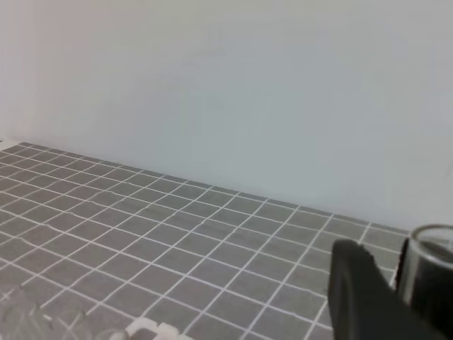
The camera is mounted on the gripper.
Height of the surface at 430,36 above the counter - 22 cm
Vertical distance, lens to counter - 27 cm
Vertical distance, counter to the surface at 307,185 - 3 cm
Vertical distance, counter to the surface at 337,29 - 23 cm
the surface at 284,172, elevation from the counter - 4 cm
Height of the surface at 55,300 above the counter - 0 cm
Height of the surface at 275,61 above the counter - 19 cm
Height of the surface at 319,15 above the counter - 24 cm
